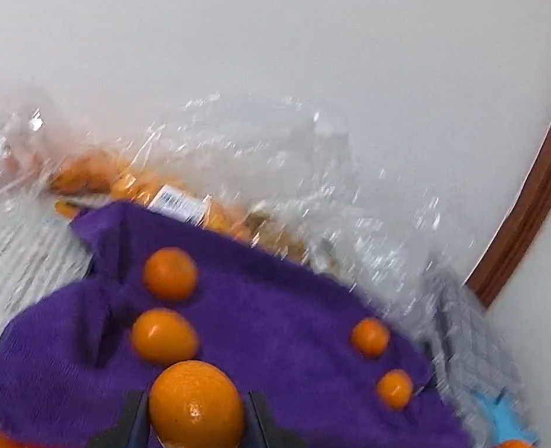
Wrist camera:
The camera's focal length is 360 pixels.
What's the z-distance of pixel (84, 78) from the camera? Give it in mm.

~396 mm

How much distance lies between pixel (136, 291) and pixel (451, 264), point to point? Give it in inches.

~25.8 in

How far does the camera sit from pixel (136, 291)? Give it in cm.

~24.7 cm

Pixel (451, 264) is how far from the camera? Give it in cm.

~69.7 cm

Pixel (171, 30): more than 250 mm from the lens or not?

Yes

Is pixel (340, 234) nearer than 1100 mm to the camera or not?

Yes

